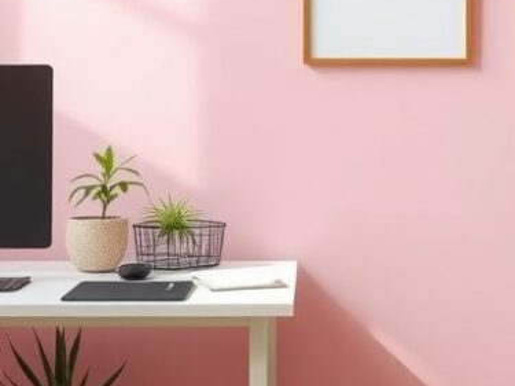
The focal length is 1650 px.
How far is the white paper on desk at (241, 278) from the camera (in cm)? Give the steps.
Endpoints: (193, 282), (285, 279)
Physical span ≈ 20.0 cm
Apparent span = sqrt((285 - 193)^2 + (282 - 279)^2) = 92 px
Distance = focal length * physical span / apparent span = 1650 * 20.0 / 92 = 358.7 cm
